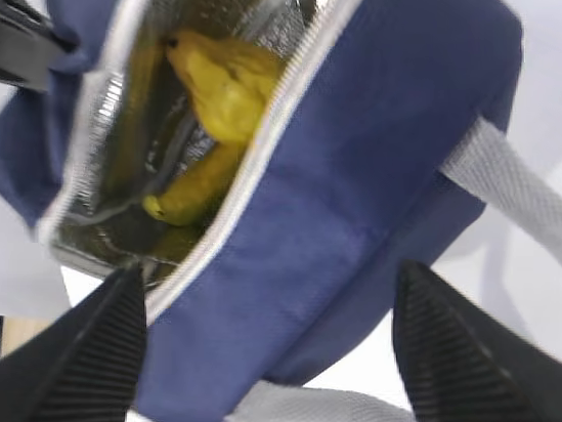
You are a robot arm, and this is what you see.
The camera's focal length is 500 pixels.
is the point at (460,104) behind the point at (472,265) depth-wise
No.

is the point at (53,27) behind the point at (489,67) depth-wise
Yes.

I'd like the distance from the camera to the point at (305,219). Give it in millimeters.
About 148 mm.

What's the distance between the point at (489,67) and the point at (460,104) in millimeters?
About 13 mm.

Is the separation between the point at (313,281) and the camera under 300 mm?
Yes.

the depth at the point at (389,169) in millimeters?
About 138 mm.

